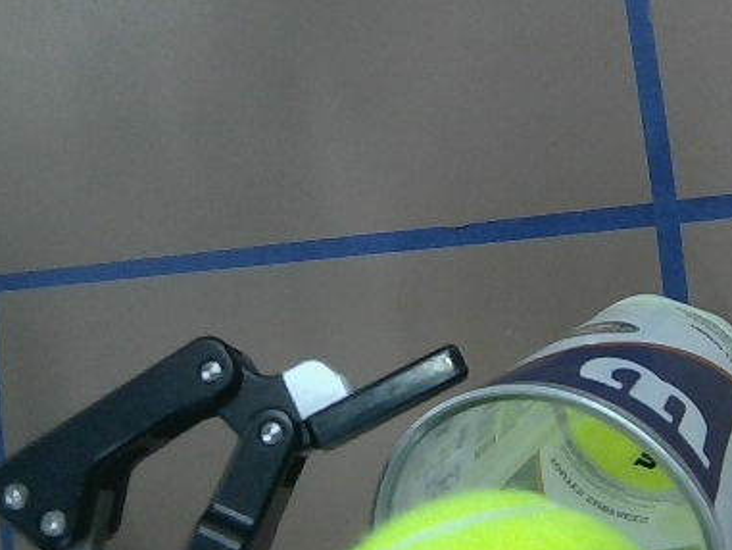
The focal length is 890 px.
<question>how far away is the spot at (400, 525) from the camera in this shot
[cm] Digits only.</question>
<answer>13.7</answer>
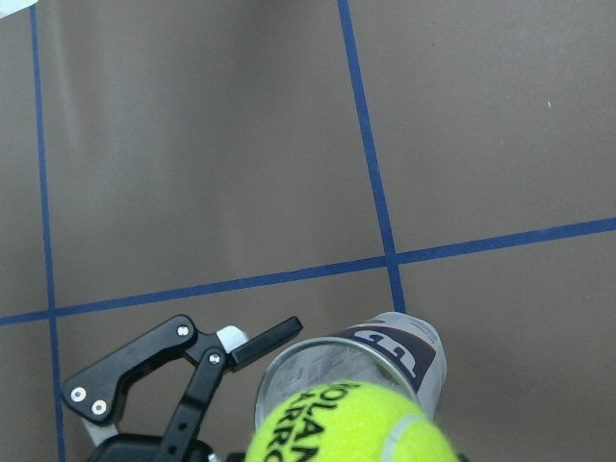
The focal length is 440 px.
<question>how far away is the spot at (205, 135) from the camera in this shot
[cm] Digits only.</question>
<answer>47.0</answer>
